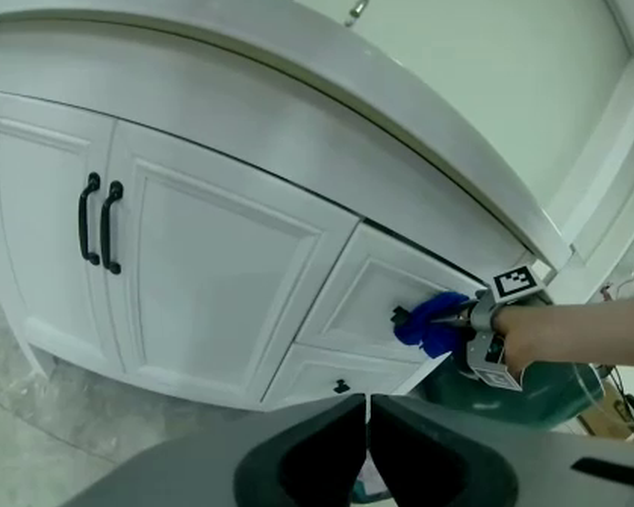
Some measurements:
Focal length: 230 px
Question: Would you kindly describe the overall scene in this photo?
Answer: The photo shows a white cabinet with panelled doors, drawers and dark handles beneath a pale countertop. On the right, a person's hand is using a handheld device to press a blue cloth near a drawer knob, with a dark green container below. A grey floor is visible at the lower left.

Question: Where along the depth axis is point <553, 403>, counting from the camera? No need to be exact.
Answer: 35 centimeters

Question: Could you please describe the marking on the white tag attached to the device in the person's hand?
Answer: The tag has a black-and-white square marker pattern, similar to a simple barcode grid.

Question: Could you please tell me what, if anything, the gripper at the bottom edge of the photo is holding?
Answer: The gripper at the bottom edge does not appear to be holding anything.

